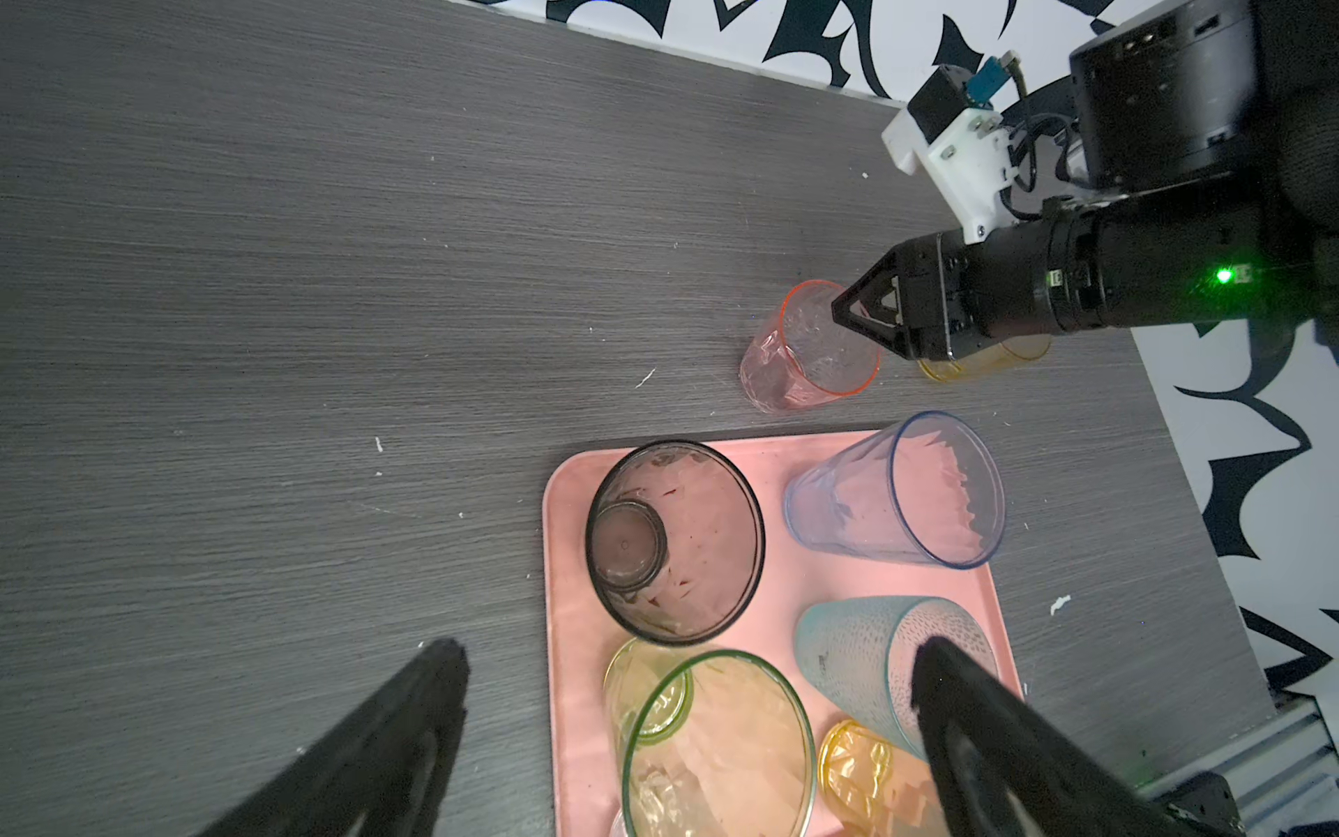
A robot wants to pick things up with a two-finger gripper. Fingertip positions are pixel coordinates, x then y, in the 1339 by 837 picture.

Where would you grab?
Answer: [[879, 423], [917, 574]]

